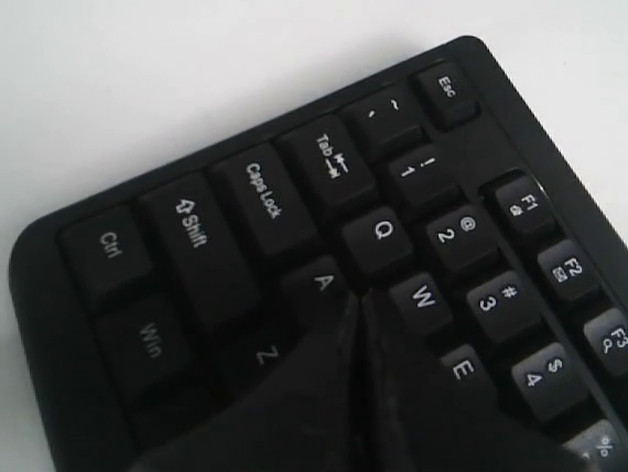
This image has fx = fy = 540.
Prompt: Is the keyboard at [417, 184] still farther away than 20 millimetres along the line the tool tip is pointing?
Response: Yes

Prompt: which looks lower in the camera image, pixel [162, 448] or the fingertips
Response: Pixel [162, 448]

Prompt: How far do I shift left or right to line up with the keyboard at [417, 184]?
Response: Right 16 millimetres

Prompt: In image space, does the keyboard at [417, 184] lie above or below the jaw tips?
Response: Above

